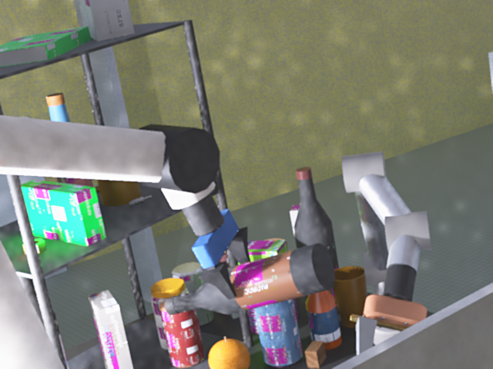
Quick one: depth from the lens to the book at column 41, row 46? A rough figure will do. 1.5 meters, roughly.
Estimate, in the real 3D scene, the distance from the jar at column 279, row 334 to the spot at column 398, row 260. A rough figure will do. Straight line: 0.4 meters.
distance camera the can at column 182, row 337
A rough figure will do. I'd say 1.8 meters.
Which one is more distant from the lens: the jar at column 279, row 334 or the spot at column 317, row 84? I'd go with the spot at column 317, row 84.
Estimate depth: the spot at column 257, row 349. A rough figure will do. Its depth is about 1.9 meters.
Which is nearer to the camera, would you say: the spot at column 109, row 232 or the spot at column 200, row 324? The nearer one is the spot at column 109, row 232.
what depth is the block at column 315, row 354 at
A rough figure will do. Roughly 1.7 meters.
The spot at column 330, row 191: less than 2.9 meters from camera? Nope.
